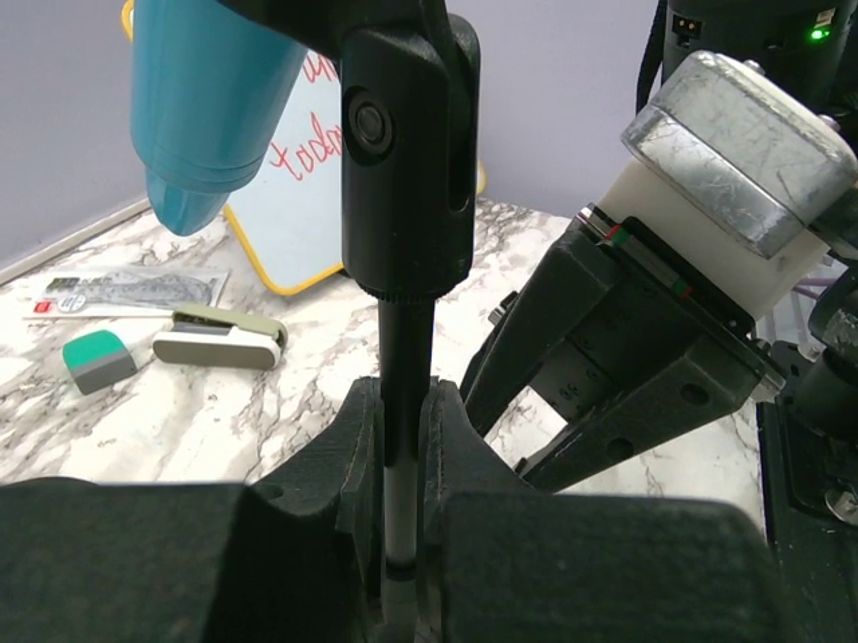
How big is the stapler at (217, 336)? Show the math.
Physical span ~ 10.1 cm
Edge pixels: (163, 332), (286, 343)
Span in pixels = sqrt((286 - 163)**2 + (343 - 332)**2) = 123 px
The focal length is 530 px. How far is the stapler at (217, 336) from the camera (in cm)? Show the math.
Depth = focal length * physical span / span in pixels = 530 * 10.1 / 123 = 43.5 cm
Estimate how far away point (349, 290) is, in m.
0.55
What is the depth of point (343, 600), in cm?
6.2
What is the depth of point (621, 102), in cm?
61.5
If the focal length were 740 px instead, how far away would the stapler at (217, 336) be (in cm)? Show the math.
Depth = focal length * physical span / span in pixels = 740 * 10.1 / 123 = 60.8 cm
